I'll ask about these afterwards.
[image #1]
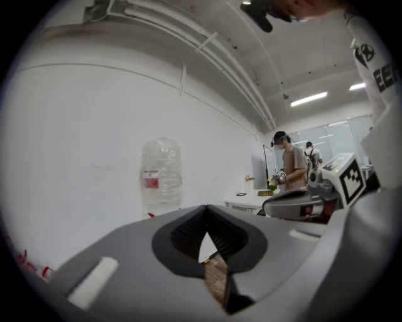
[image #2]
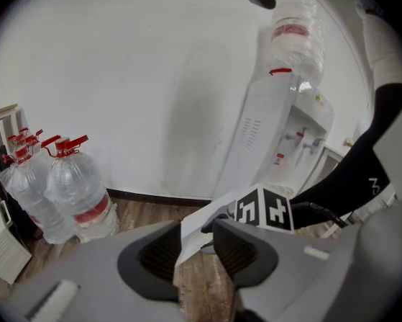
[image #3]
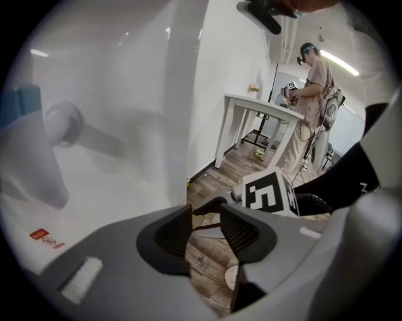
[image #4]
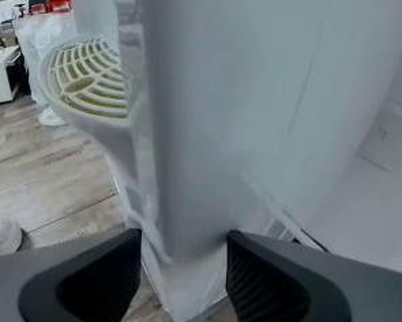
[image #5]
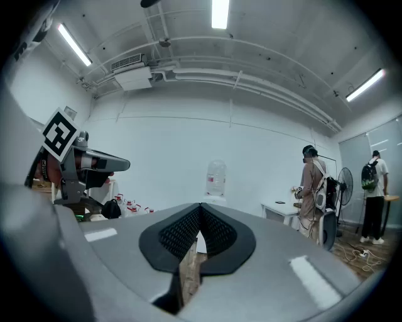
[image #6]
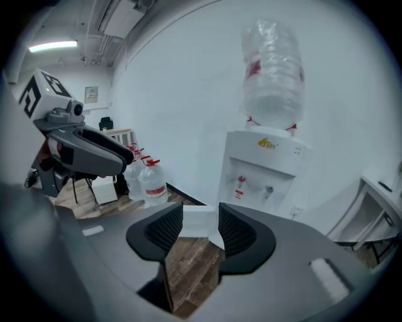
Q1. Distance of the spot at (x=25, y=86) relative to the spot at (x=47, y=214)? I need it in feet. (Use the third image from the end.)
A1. 3.5

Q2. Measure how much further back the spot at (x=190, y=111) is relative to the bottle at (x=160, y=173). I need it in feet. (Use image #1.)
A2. 1.8

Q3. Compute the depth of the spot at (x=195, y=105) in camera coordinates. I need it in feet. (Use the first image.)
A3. 3.6

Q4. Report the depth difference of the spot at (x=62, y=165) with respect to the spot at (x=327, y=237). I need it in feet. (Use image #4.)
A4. 0.8

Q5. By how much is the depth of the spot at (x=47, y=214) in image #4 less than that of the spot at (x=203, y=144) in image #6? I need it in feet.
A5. 0.8

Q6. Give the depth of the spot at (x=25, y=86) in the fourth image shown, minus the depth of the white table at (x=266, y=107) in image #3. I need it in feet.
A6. 1.5

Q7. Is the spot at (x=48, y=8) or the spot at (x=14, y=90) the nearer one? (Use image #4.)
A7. spot at (x=48, y=8)

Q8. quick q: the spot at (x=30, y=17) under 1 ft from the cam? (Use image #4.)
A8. no

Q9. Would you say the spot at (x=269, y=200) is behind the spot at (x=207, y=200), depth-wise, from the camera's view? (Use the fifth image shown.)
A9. yes

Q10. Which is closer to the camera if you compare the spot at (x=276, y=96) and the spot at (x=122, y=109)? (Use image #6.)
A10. spot at (x=276, y=96)

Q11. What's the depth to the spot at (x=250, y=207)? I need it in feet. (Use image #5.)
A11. 4.4

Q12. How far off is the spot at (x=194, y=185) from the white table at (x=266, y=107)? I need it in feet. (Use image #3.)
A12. 2.8

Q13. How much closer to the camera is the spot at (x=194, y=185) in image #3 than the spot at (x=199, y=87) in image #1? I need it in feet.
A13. 1.4

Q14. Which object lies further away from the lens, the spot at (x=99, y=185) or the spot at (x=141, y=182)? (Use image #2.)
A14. spot at (x=141, y=182)

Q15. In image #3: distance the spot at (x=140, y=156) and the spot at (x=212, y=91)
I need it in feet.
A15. 2.1

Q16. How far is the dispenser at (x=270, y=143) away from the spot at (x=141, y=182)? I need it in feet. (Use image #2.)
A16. 2.2

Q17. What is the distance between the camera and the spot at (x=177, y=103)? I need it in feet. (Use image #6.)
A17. 2.5

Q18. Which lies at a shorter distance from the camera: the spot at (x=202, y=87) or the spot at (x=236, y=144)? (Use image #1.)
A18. spot at (x=202, y=87)

